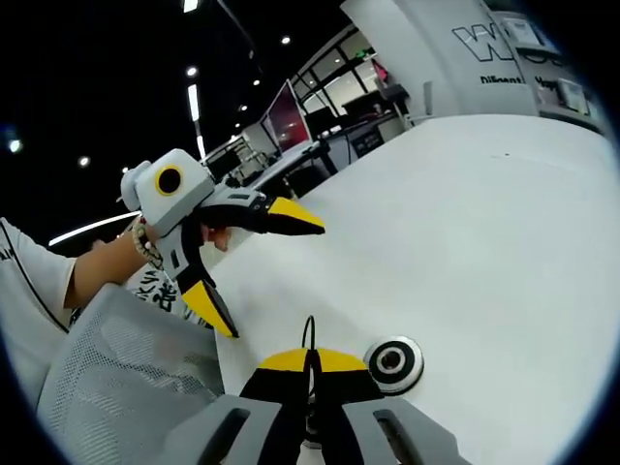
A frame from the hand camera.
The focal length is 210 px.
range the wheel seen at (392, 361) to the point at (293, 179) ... 202.2 centimeters.
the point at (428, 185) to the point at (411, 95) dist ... 185.9 centimeters.
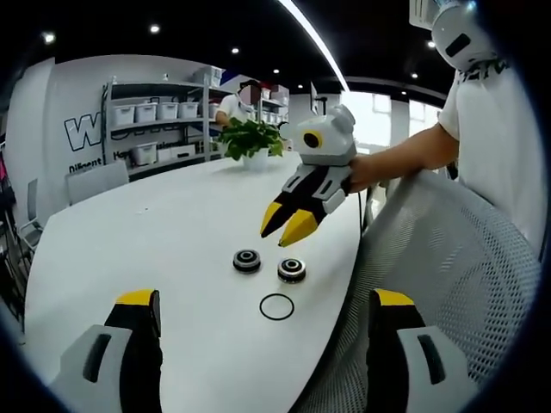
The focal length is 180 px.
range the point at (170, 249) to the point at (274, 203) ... 24.0 centimeters.
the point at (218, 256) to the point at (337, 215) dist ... 32.2 centimeters.
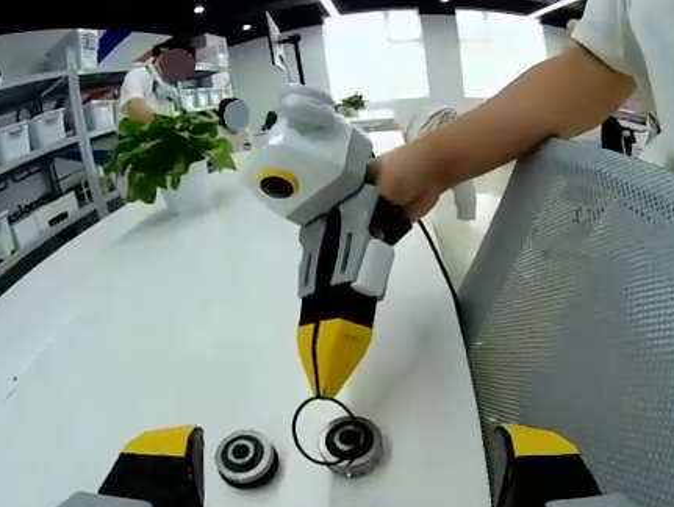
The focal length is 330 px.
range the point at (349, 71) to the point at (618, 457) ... 558.0 centimeters.
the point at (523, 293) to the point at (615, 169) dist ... 12.9 centimeters.
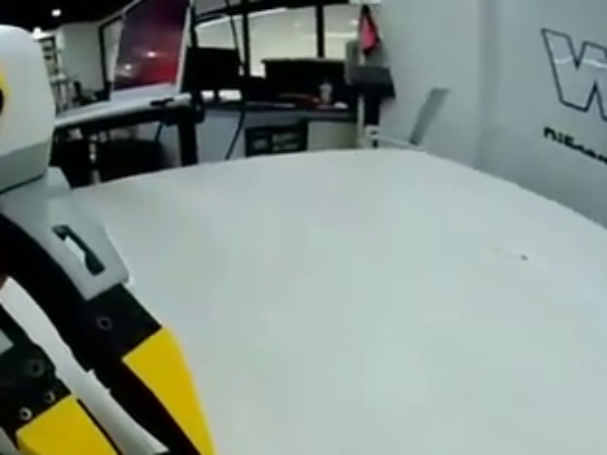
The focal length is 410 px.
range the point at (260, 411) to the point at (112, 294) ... 8.5 centimeters.
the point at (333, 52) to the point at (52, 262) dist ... 301.2 centimeters.
